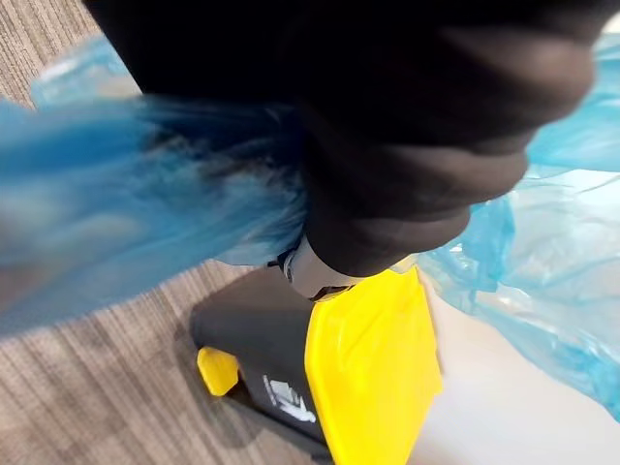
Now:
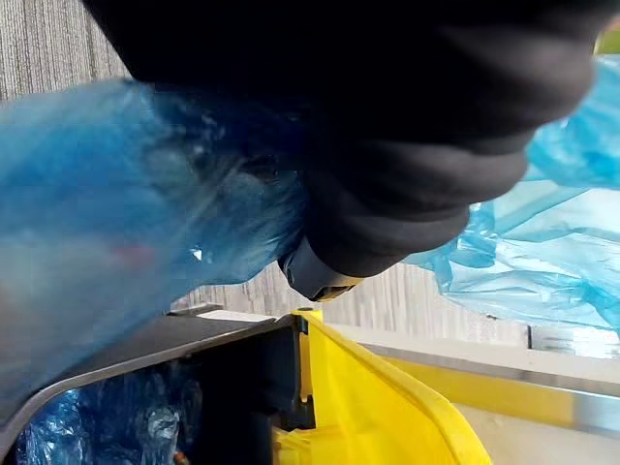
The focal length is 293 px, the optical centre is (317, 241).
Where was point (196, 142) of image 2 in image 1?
moved
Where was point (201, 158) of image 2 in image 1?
moved
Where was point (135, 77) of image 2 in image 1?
on the gripper
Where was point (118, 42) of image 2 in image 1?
on the gripper
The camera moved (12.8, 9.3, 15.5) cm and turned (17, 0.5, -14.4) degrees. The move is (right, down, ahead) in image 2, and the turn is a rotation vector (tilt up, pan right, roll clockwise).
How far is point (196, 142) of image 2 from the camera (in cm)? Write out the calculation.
Match in image 1: it moved, so can't triangulate
Estimated depth ≈ 8.9 cm
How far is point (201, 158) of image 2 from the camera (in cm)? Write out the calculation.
Match in image 1: it moved, so can't triangulate
Estimated depth ≈ 9.2 cm
